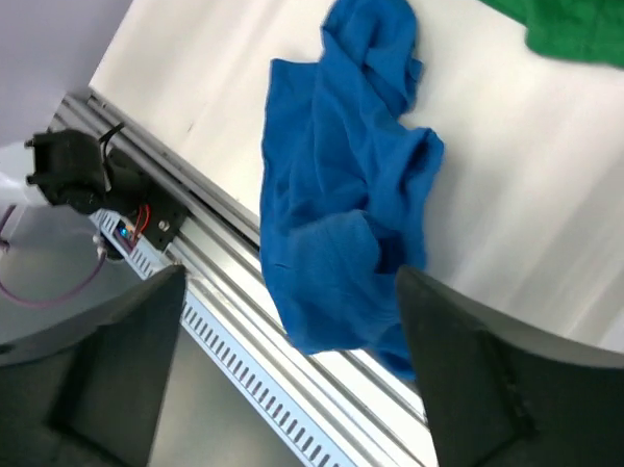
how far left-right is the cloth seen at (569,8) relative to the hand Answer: Right by 23.7 centimeters
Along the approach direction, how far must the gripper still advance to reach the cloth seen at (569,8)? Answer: 27.8 centimeters
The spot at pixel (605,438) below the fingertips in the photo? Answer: Yes
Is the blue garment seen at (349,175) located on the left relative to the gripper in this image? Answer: No
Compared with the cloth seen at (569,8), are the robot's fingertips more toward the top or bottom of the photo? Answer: Bottom
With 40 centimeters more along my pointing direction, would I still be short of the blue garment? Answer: No
